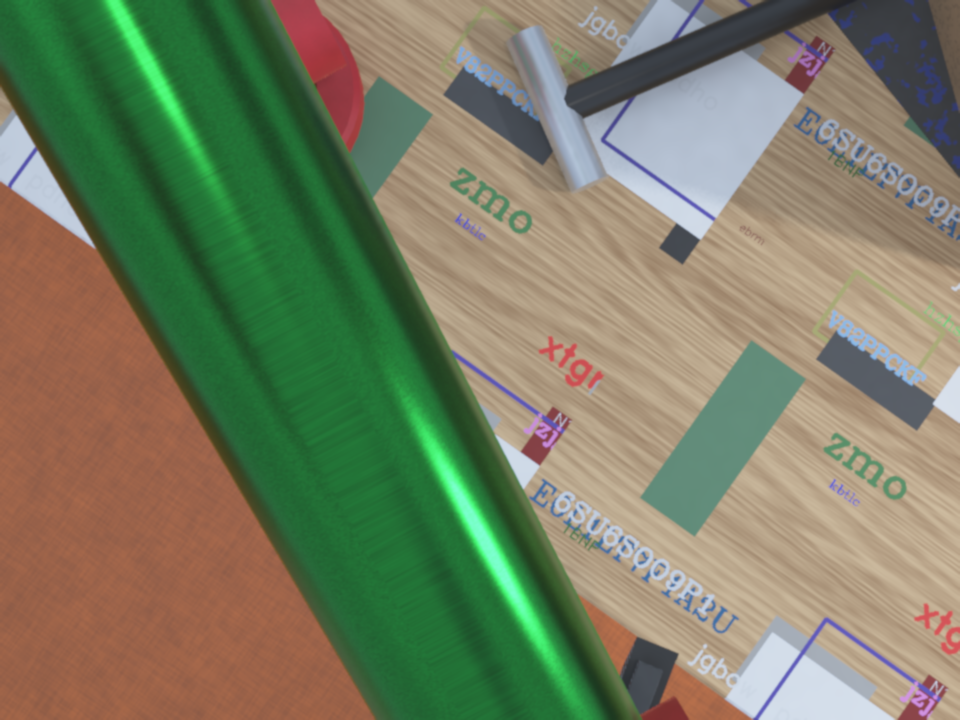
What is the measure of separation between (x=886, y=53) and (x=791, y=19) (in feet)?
0.248

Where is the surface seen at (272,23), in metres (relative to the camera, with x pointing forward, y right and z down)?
(0.339, -0.056, -0.092)

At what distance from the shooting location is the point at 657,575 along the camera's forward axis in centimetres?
84.0

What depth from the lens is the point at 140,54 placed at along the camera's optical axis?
12.26 inches

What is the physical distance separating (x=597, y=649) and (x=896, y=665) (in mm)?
514

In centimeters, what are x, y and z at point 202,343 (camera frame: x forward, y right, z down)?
(33.6, -7.5, -0.4)

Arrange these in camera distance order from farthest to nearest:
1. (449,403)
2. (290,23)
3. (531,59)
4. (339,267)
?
(531,59), (290,23), (449,403), (339,267)

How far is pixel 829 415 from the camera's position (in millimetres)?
843

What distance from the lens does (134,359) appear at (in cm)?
169.1

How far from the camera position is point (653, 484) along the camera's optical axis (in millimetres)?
842

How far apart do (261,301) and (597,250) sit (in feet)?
1.761

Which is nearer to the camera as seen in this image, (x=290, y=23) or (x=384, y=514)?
(x=384, y=514)

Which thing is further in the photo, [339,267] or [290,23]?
[290,23]

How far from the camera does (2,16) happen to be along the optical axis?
0.311 metres

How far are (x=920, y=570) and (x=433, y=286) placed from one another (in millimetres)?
380

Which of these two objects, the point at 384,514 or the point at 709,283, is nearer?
the point at 384,514

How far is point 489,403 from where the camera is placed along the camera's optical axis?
0.843 m

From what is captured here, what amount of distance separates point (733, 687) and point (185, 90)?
2.117 ft

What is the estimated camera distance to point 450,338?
0.844 metres

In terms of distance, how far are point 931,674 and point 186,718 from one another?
1126 millimetres

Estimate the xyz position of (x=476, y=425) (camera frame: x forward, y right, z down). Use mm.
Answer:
(370, -1, 19)

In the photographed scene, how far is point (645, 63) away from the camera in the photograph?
2.699 ft

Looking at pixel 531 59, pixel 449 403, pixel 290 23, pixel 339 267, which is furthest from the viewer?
pixel 531 59
